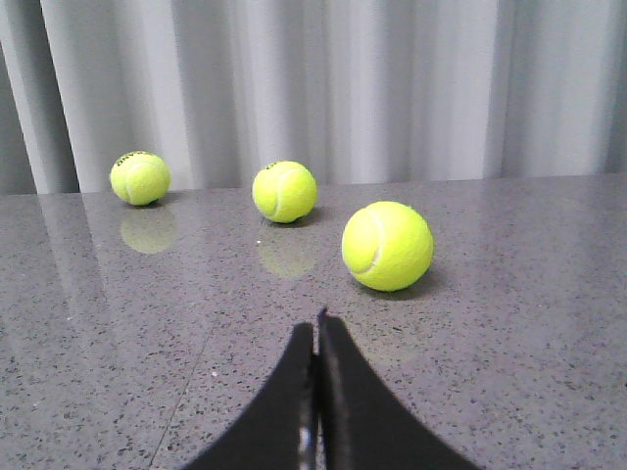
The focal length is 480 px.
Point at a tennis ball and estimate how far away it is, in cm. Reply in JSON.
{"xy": [387, 246], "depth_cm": 32.8}
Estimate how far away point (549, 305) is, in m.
0.330
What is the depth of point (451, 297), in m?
0.346
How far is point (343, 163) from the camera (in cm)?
67.0
